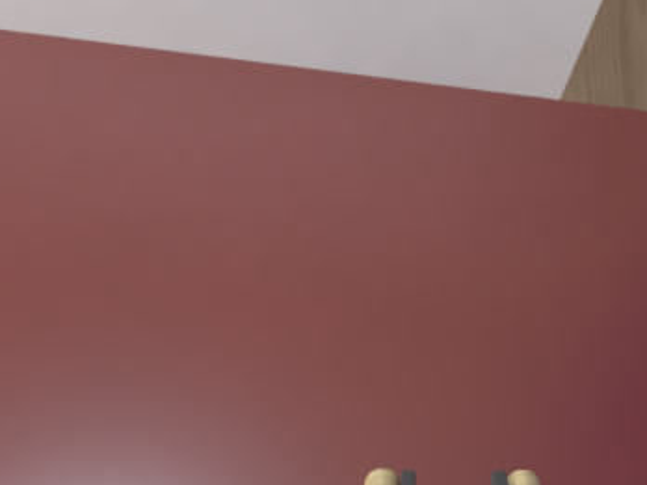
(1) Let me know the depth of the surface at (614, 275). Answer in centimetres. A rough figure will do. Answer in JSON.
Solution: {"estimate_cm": 31}
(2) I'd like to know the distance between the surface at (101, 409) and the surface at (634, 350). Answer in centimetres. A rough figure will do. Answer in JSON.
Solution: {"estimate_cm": 20}
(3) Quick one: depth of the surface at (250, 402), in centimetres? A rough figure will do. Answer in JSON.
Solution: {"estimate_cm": 29}
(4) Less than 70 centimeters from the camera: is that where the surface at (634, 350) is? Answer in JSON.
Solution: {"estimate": true}
